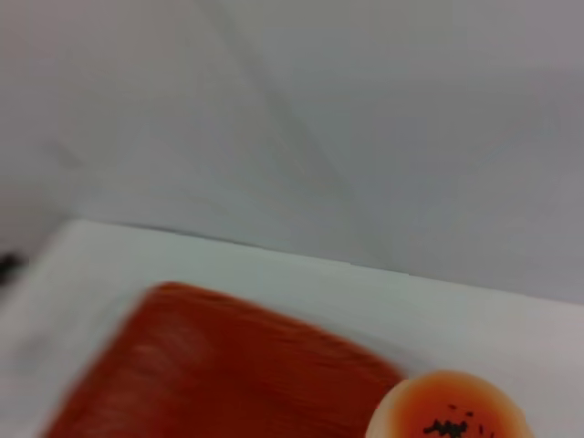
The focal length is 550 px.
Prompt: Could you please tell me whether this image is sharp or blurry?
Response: Mostly blurry

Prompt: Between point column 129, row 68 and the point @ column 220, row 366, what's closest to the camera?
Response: point column 129, row 68

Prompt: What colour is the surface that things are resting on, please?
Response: White

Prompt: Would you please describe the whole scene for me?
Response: A reddish-orange, flat or shallow item with a rounded corner rests on a white surface in front of a plain pale wall. At the bottom edge, partly cut off, is a rounded object with a cream rim, an orange-red middle and dark marks. A small dark blurred shape is also visible at the left edge.

